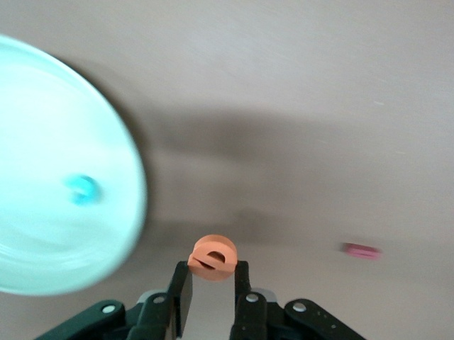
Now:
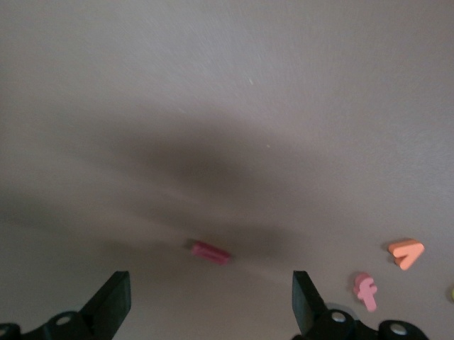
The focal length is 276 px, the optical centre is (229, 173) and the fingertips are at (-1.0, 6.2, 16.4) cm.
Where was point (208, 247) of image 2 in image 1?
[361, 247]
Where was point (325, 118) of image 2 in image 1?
out of view
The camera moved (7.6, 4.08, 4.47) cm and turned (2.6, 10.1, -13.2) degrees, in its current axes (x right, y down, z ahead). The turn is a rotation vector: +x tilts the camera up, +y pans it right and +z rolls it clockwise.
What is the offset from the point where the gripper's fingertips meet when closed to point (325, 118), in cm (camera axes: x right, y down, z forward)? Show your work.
Same point in image 1: out of view, so can't triangulate
Depth ≈ 19.0 cm
Right of the camera = (x - centre x) · depth / focal length = (325 - 229) · 19.0 / 276 = 6.6 cm
Down from the camera = (y - centre y) · depth / focal length = (118 - 173) · 19.0 / 276 = -3.8 cm
Offset = (right, down, depth) - fingertips = (6.6, -3.8, 19.0) - (-1.0, 6.2, 16.4) = (7.6, -10.0, 2.6) cm
Between the fingers? no
